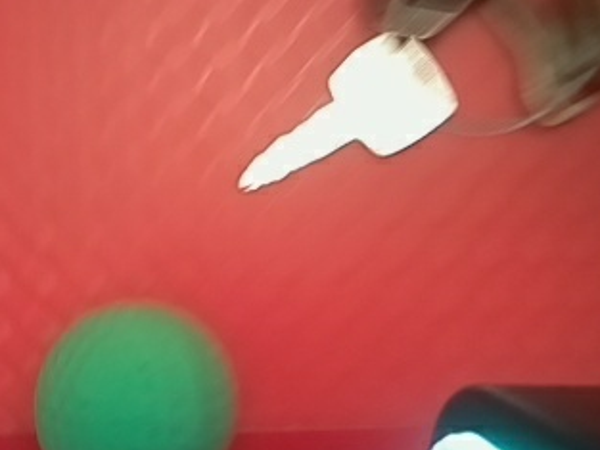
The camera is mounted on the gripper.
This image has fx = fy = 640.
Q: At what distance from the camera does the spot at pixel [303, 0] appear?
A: approx. 0.184m
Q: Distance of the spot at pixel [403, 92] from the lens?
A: approx. 0.188m
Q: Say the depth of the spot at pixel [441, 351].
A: approx. 0.187m
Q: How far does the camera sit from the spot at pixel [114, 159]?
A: approx. 0.173m
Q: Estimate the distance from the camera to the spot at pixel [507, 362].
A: approx. 0.190m
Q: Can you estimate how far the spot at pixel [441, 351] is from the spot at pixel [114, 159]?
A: approx. 0.106m
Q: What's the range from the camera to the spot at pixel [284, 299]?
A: approx. 0.180m
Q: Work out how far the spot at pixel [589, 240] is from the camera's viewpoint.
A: approx. 0.196m
